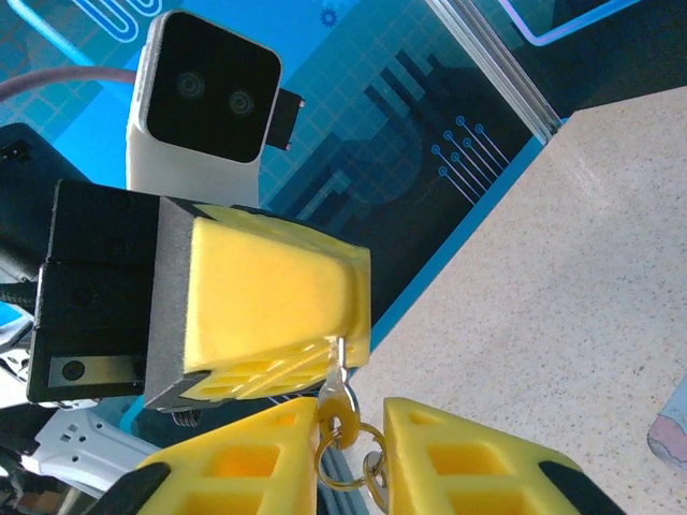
What up/down adjustment of the end effector, in its own frame, centers it on the tin at <671, 429> (millimeters)? Answer in JSON. Positive means up.
Answer:
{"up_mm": -131}
How far should the hand move laterally to line up with the tin at <671, 429> (millimeters)? Answer in JSON. Use signs: + is right.
Answer:
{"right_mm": 196}
Aligning with the small silver key at <341, 399>. Lateral correction? Vertical correction (millimeters)? Answer in JSON. Positive means right and up.
Answer:
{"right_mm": -2, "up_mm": 7}
